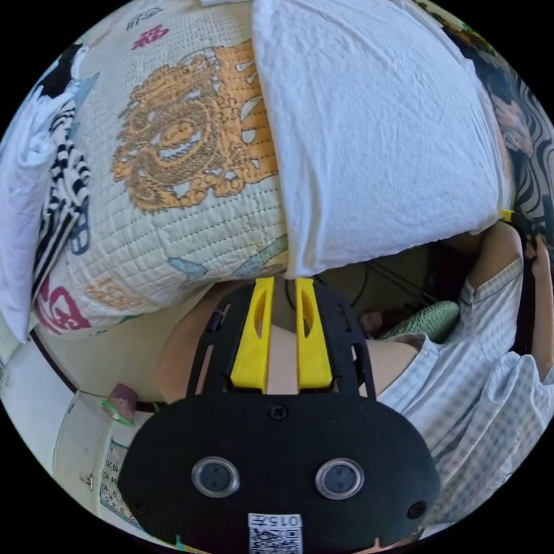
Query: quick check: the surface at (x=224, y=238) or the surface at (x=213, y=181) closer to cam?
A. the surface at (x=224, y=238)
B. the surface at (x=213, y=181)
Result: B
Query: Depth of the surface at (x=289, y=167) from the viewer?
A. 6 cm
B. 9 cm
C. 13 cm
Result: C
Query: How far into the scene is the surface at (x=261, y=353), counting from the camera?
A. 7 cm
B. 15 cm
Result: A
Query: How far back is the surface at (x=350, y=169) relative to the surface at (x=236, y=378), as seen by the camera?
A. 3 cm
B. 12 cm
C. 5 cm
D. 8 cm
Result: D
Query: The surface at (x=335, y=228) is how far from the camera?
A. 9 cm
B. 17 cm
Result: B
